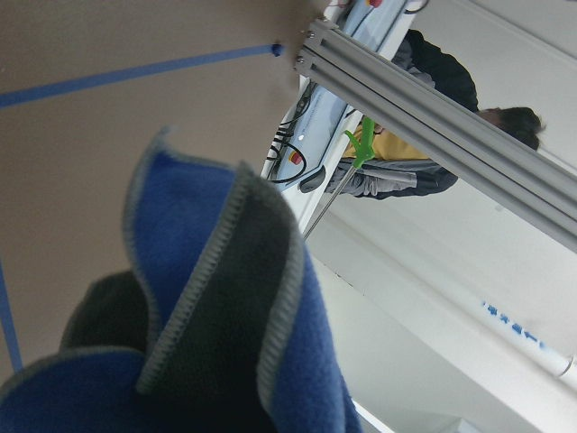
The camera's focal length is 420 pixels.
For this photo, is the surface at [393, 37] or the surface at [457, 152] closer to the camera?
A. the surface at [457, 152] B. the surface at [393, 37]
A
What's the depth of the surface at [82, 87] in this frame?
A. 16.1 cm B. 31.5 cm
B
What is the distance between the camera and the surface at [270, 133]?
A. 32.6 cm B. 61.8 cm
B
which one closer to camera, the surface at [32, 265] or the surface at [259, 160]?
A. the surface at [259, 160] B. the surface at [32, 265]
B
